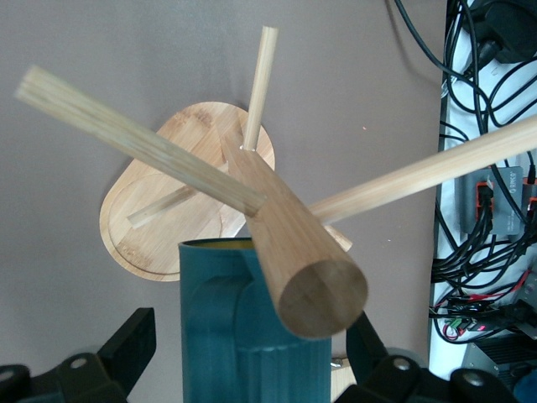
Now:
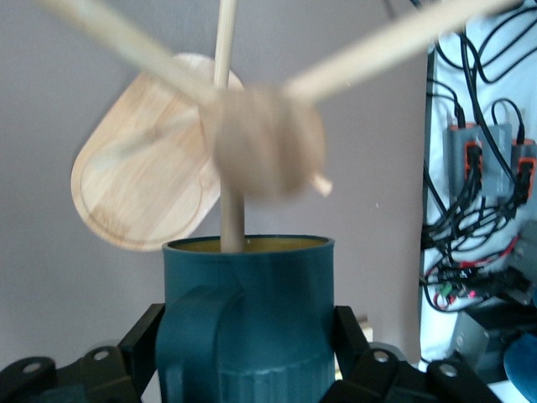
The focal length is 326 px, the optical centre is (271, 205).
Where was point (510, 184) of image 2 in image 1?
[521, 224]
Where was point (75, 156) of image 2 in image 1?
[104, 193]
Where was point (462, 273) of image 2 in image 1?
[472, 306]
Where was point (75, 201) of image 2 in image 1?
[103, 235]
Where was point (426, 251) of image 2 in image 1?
[436, 284]
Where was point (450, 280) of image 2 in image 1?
[459, 312]
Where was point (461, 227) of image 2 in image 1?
[471, 262]
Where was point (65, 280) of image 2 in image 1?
[90, 307]
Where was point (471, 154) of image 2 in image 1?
[483, 195]
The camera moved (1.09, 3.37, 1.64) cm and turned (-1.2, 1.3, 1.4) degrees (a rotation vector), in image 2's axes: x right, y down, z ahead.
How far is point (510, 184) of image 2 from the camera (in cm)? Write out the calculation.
Match in image 1: (521, 224)
Lens distortion: small
With the camera's turn undone = (521, 224) rotated by (1.2, -1.3, -1.4) degrees = (510, 211)
Disparity in y = 211 - 184 = 27 px
Pixels from centre = 211 - 205 = 6 px
Depth = (focal length * move down - pixels from centre * move ahead) / disparity = (326 * 3.37 - 6 * 1.64) / 27 = (1098.62 - 9.84) / 27 = 1088.78 / 27 = 40.3 cm
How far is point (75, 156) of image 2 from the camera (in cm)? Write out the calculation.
Match in image 1: (104, 193)
Lens distortion: small
With the camera's turn undone = (104, 193) rotated by (1.2, -1.3, -1.4) degrees = (94, 190)
Disparity in y = 190 - 156 = 34 px
Pixels from centre = 190 - 205 = -15 px
Depth = (focal length * move down - pixels from centre * move ahead) / disparity = (326 * 3.37 - (-15) * 1.64) / 34 = (1098.62 - (-24.6)) / 34 = 1123.22 / 34 = 33.0 cm
